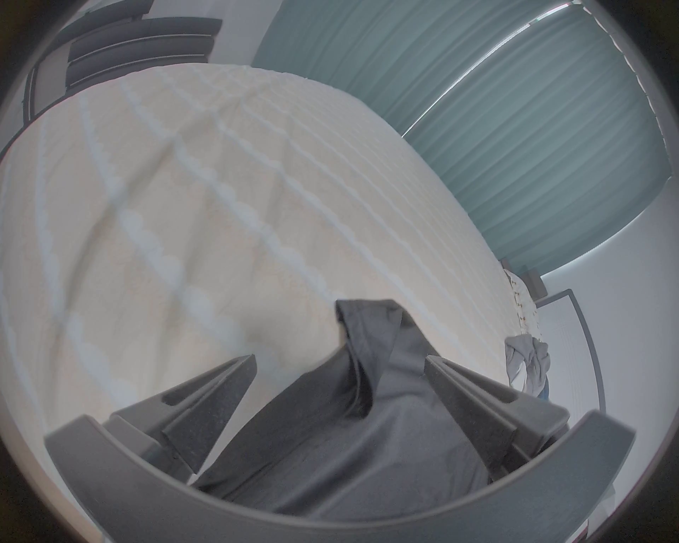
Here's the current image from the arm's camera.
Pixel (261, 384) lies at roughly 0.10 metres from the camera.
Pixel (247, 378) lies at roughly 0.08 metres from the camera.
Pixel (260, 195) lies at roughly 0.17 metres from the camera.
Pixel (261, 268) lies at roughly 0.14 metres from the camera.
